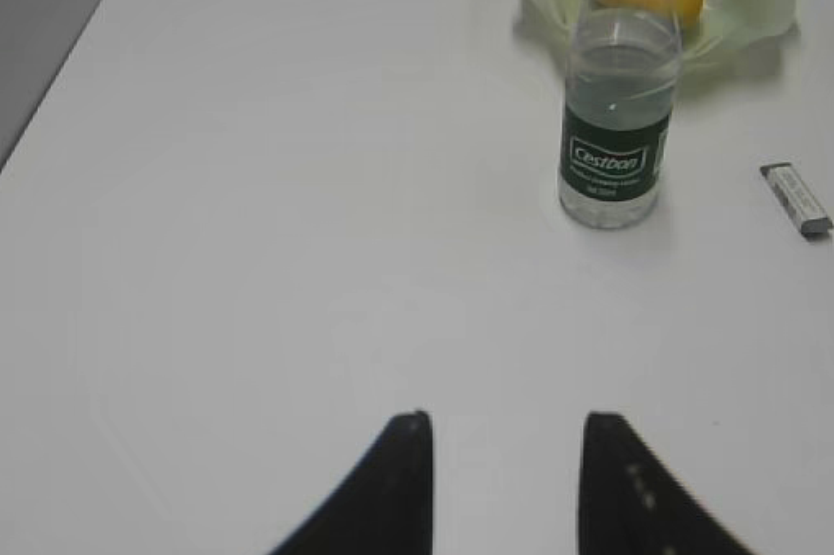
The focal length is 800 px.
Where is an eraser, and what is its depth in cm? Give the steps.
Pixel: (797, 197)
Edges: (774, 164), (824, 239)
Apparent size = √((824 - 774)² + (239 - 164)²) = 90 px
True size ≈ 5.6 cm
Depth = focal length × true size / apparent size = 800 × 5.6 / 90 = 49.8 cm
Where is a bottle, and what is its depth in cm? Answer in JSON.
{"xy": [620, 89], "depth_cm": 40.2}
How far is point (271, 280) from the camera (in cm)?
45.0
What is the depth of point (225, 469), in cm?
37.6
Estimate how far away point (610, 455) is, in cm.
10.2
